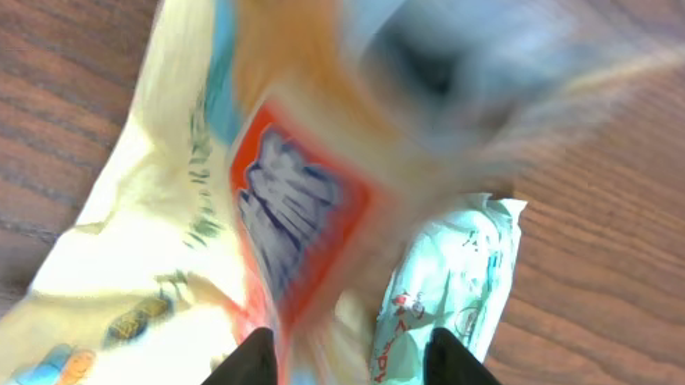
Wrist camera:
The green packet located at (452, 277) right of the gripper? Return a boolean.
True
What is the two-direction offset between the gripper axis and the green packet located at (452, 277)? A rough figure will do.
Right by 4cm, down by 4cm.
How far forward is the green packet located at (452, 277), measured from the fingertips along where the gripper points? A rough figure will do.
Roughly 8cm.
